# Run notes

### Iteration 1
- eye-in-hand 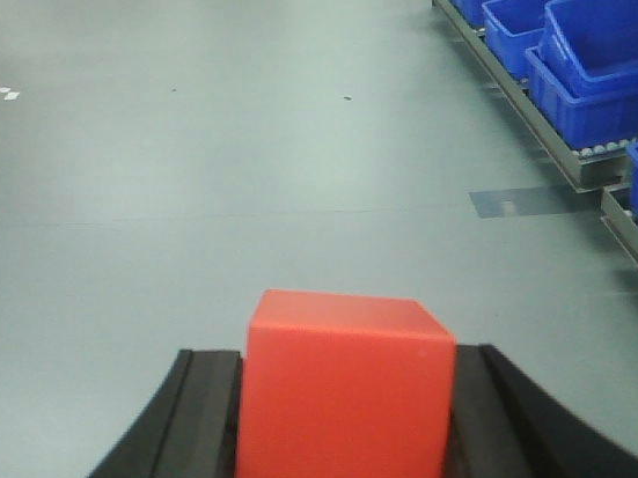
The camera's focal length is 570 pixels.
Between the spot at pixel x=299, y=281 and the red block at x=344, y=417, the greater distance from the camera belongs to the spot at pixel x=299, y=281.

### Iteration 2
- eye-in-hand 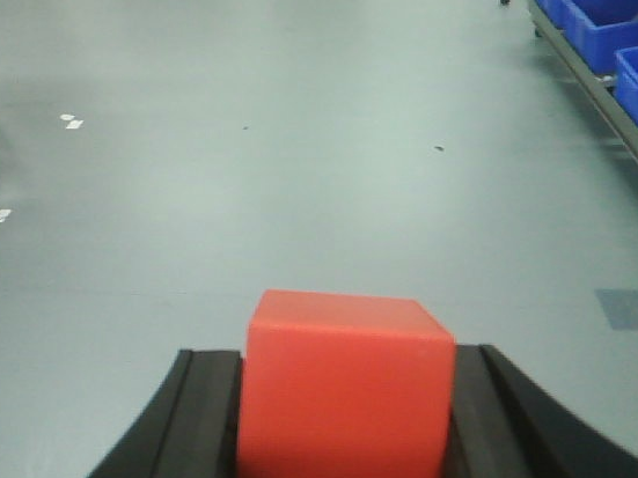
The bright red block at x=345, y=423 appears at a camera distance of 0.10 m.
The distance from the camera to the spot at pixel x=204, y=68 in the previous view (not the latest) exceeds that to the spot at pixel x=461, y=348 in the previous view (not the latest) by 2.37 m.
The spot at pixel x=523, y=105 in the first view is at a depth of 1.75 m.
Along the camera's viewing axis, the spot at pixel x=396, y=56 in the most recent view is 2.52 m out.
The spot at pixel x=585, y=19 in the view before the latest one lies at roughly 1.58 m from the camera.
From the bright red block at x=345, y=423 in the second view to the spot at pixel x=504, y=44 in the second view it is 2.72 m.
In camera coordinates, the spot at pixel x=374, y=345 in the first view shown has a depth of 0.10 m.
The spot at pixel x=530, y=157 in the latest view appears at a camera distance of 1.85 m.
